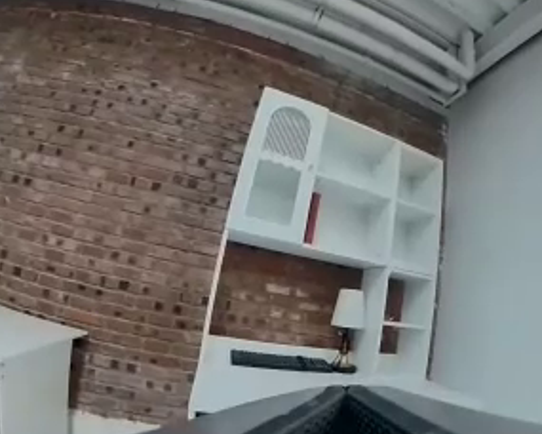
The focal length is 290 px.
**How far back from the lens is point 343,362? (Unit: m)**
1.171 m.

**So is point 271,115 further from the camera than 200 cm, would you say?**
No.

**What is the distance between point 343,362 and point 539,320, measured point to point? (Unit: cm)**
93.5 cm.

